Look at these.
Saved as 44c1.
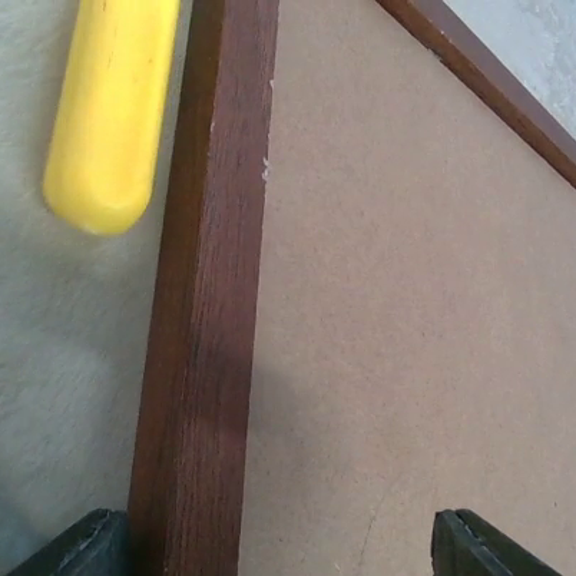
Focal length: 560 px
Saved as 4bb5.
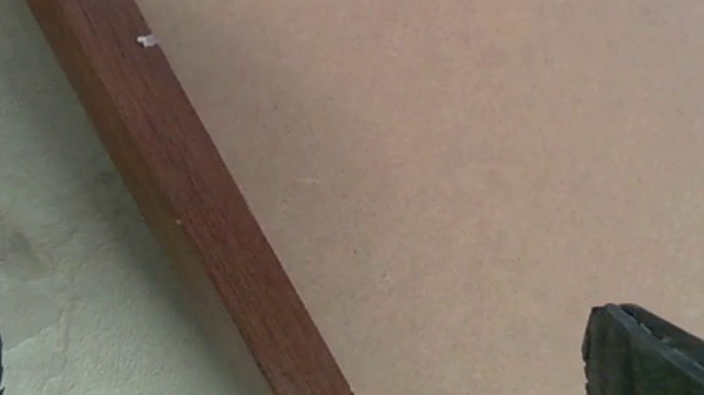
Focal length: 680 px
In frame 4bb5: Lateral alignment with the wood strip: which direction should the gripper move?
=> left
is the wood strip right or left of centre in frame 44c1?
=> left
